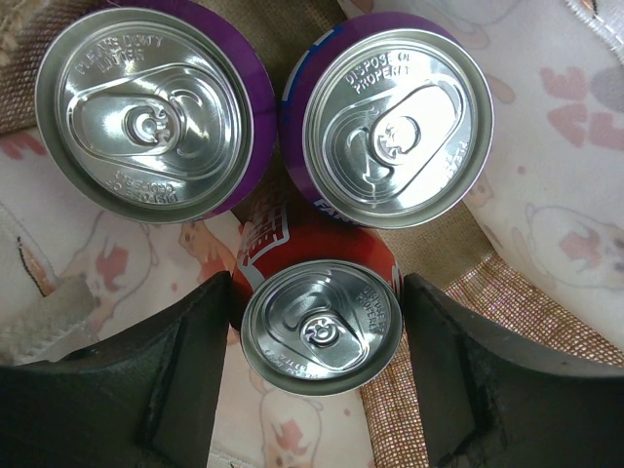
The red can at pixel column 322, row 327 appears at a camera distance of 12.4 cm.
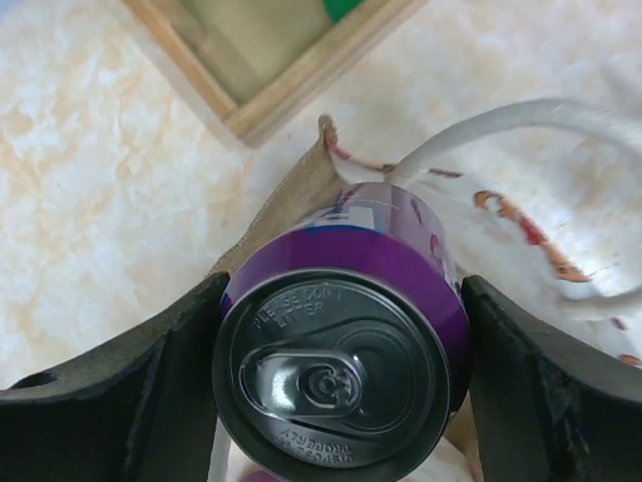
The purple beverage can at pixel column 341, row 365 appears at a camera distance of 10.6 cm.
